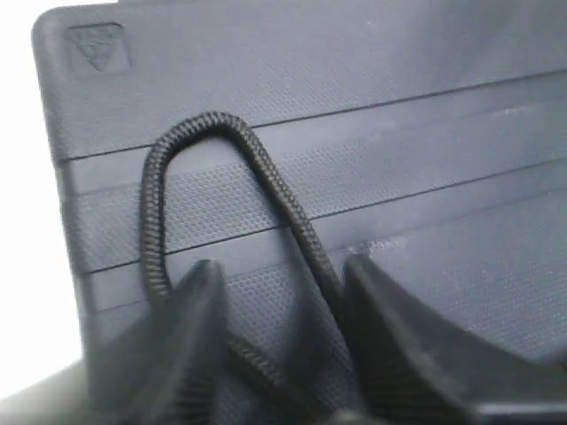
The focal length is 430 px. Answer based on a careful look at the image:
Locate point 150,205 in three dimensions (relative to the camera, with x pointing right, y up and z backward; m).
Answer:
(-0.044, -0.004, -0.145)

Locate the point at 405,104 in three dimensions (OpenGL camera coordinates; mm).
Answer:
(50, 35, -176)

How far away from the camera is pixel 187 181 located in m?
0.152

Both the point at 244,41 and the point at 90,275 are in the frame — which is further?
the point at 244,41

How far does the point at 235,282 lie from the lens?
0.475ft

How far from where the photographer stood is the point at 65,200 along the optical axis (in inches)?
5.76

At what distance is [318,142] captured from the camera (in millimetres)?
163

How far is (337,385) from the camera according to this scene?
0.463 feet

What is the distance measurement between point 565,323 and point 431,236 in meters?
0.059

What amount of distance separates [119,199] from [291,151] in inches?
2.44

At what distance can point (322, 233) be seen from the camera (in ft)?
0.503

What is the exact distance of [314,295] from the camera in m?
0.148

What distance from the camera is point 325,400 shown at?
13.9cm

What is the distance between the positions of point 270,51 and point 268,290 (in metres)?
0.092

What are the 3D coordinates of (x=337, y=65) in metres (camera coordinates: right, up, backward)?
(0.022, 0.051, -0.176)

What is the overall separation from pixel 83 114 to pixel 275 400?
0.371 ft

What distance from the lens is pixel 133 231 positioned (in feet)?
0.476

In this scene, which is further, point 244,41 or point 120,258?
point 244,41

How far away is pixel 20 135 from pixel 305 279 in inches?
4.39

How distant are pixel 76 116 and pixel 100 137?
0.011m
